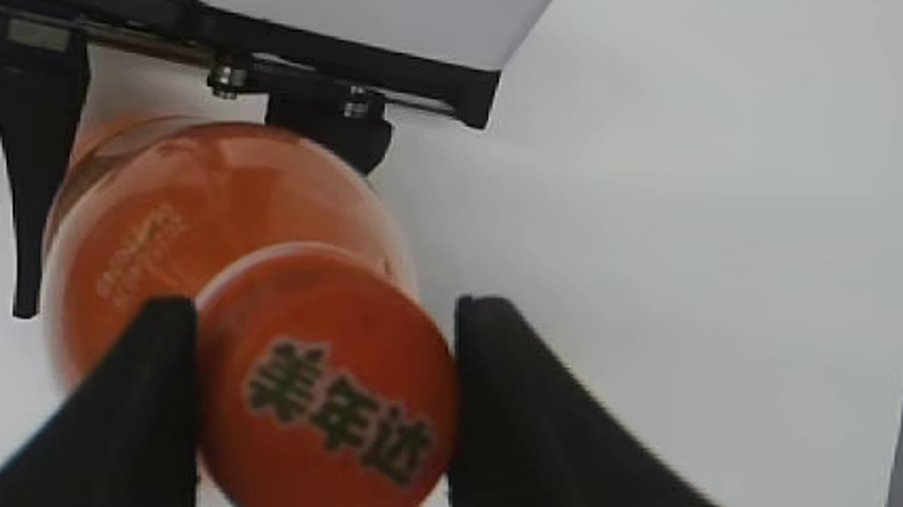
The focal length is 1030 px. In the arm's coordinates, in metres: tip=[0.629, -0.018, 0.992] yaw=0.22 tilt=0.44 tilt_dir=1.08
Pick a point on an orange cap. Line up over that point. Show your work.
Orange cap: at (328, 423)
Where the gripper would land: (328, 387)
Gap right in the image ≈ -0.004 m
Gap up in the image ≈ 0.001 m
Image right, in the arm's axes = (cos(yaw), sin(yaw)) = (cos(0.22), sin(0.22)) = (0.976, 0.218)
Image up, in the arm's axes = (-sin(yaw), cos(yaw)) = (-0.218, 0.976)
Move = gap right * image right + gap up * image up = -0.004 * (0.976, 0.218) + 0.001 * (-0.218, 0.976) = (-0.004, 0.000) m
New position = tip + move = (0.629, -0.018) + (-0.004, 0.000) = (0.625, -0.018) m
Length of the move = sqrt((-0.004)^2 + 0.000^2) = 0.004 m
Lined up before moving (within 0.02 m)? 0.004 < 0.02, so yes
